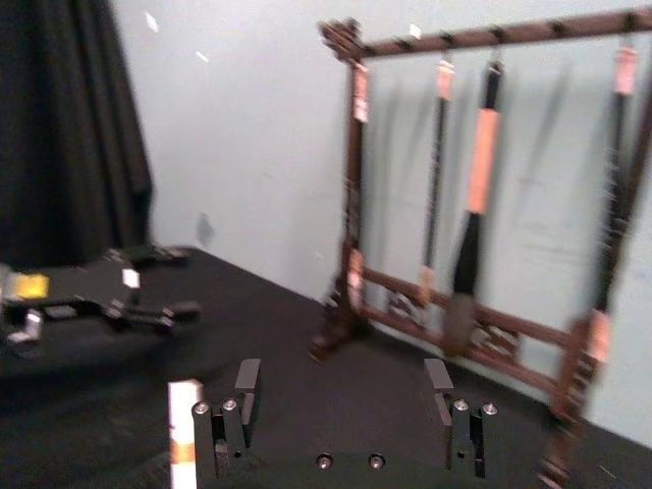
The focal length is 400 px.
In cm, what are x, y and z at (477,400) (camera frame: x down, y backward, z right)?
(15.6, -39.9, 15.4)

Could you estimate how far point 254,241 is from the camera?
2.324ft

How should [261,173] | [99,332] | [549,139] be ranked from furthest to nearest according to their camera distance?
[261,173]
[99,332]
[549,139]

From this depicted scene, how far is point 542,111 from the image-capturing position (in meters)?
0.346

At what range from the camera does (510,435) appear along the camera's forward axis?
0.356 metres

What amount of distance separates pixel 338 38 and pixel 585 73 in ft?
0.737

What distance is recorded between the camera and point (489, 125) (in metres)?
0.311

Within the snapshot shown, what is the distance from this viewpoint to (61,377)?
1.419 feet

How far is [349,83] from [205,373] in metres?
0.345

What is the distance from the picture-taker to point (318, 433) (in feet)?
1.187

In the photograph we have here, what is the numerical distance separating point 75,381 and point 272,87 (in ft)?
1.497

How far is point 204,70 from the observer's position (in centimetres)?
70.3

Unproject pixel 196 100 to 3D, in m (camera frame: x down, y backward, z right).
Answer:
(-0.269, -0.743, -0.237)

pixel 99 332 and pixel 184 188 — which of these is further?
pixel 184 188

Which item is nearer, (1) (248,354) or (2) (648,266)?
(2) (648,266)

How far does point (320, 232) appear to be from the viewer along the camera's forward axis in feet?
1.918

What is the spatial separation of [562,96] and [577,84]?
0.013 meters

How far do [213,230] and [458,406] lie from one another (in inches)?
28.48

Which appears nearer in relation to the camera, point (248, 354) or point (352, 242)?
point (352, 242)

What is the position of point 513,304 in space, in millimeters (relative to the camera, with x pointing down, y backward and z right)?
(59, -399, 190)

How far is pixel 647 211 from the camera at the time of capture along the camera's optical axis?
0.309 meters

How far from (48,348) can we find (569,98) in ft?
2.009

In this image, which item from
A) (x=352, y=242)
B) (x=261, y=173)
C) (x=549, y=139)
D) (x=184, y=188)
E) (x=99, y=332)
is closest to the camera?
(x=549, y=139)
